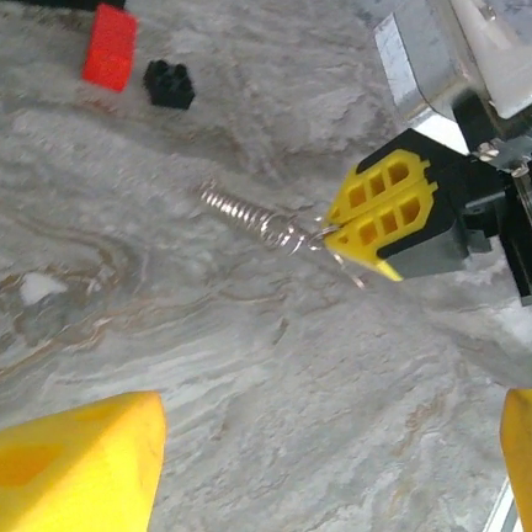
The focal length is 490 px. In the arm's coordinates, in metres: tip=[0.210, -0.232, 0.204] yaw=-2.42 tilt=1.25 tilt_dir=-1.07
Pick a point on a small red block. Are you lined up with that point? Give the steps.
Small red block: at (111, 44)
Going straight down, the gripper lands: below the picture
Gap right in the picture ≈ -0.097 m
Gap up in the picture ≈ 0.303 m
Picture right, in the arm's axes = (cos(yaw), sin(yaw)) = (cos(-2.42), sin(-2.42)) = (-0.751, -0.661)
Picture up, in the arm's axes = (-sin(yaw), cos(yaw)) = (0.661, -0.751)
Move = gap right × picture right + gap up × picture up = -0.097 × (-0.751, -0.661) + 0.303 × (0.661, -0.751) = (0.273, -0.163) m
Goal = tip + move = (0.210, -0.232) + (0.273, -0.163) = (0.483, -0.395) m
Distance to move = √(0.273² + (-0.163)²) = 0.318 m
Lined up (within 0.02 m)? 0.318 ≥ 0.02, so no
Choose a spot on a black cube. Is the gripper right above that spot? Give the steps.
Black cube: at (169, 84)
Going straight down, the gripper lands: below the picture
Gap right in the picture ≈ -0.050 m
Gap up in the picture ≈ 0.308 m
Picture right, in the arm's axes = (cos(yaw), sin(yaw)) = (cos(-2.42), sin(-2.42)) = (-0.751, -0.661)
Picture up, in the arm's axes = (-sin(yaw), cos(yaw)) = (0.661, -0.751)
Move = gap right × picture right + gap up × picture up = -0.050 × (-0.751, -0.661) + 0.308 × (0.661, -0.751) = (0.241, -0.198) m
Goal = tip + move = (0.210, -0.232) + (0.241, -0.198) = (0.451, -0.430) m
Distance to move = √(0.241² + (-0.198)²) = 0.312 m
Lined up (within 0.02 m)? 0.312 ≥ 0.02, so no
